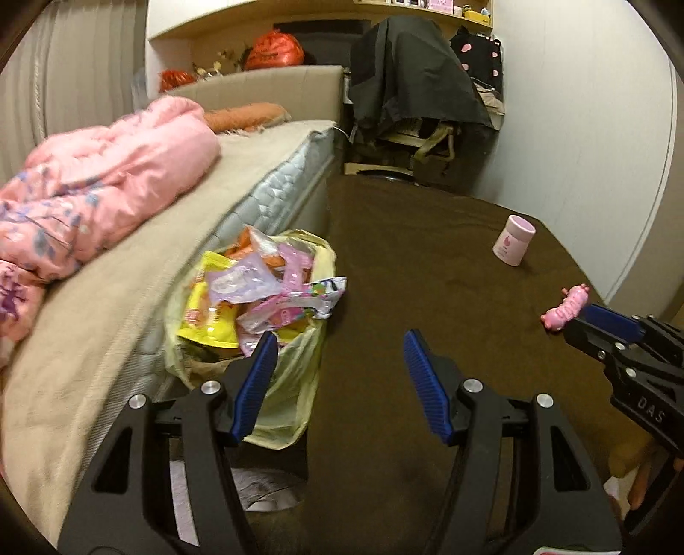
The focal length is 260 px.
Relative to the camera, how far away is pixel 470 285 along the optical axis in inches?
11.92

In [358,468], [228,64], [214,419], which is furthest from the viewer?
[228,64]

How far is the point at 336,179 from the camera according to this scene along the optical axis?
0.544 meters

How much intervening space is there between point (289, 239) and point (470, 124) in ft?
3.644

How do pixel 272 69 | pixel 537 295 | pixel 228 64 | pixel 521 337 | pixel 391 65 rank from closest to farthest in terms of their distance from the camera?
pixel 521 337 < pixel 537 295 < pixel 391 65 < pixel 272 69 < pixel 228 64

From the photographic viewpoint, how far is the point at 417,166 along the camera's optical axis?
1.403 m

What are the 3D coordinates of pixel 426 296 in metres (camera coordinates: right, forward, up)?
(0.097, 0.278, -0.027)

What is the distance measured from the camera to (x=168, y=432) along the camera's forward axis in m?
0.058

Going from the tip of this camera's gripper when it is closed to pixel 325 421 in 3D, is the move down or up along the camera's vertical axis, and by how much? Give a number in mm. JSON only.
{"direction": "down", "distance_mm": 75}

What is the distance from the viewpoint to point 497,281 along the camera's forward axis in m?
0.316

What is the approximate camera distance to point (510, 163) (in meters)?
1.092

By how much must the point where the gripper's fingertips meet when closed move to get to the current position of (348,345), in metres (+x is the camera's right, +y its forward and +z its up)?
(0.008, 0.093, -0.029)

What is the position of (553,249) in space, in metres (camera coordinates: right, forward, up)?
(0.470, 0.429, 0.049)

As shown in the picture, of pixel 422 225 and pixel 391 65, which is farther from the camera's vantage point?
pixel 391 65

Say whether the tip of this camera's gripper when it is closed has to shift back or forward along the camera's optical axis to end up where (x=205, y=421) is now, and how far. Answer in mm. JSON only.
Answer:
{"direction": "back", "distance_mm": 74}

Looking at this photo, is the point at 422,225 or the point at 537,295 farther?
the point at 422,225

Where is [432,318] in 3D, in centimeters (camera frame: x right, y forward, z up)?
(9.7, 25.5, -4.7)

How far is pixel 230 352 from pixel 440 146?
4.301 ft

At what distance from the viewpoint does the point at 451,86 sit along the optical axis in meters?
0.839

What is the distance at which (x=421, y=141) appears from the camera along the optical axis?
1102mm

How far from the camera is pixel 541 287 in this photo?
0.317 metres

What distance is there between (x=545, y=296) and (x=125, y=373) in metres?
0.550

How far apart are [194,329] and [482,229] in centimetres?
47.5

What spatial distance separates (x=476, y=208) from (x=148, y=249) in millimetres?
618

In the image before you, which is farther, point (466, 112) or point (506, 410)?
point (466, 112)

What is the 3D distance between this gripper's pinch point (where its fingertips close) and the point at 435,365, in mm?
57

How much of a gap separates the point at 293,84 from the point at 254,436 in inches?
59.75
